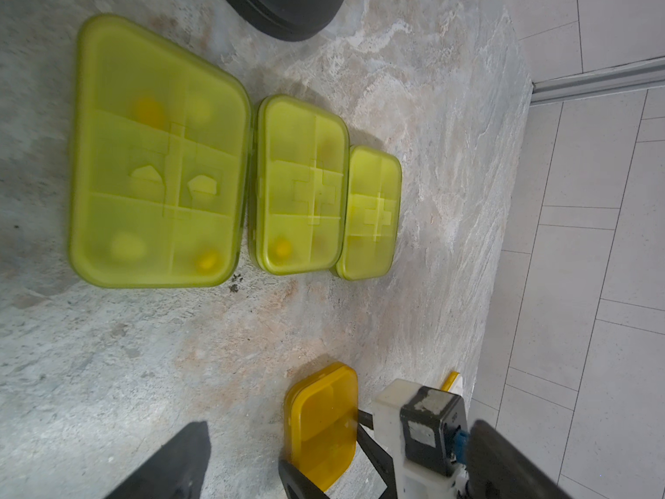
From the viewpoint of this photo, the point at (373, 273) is 24.1 cm away.
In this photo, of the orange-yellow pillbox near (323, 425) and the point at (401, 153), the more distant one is the point at (401, 153).
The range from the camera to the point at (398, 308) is 31.6 cm.
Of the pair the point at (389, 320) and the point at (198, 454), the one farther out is the point at (389, 320).
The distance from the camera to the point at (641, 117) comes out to 50.3 cm.
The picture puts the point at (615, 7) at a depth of 41.4 cm.
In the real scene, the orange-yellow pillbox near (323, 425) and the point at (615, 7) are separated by 62.5 cm, point to point.
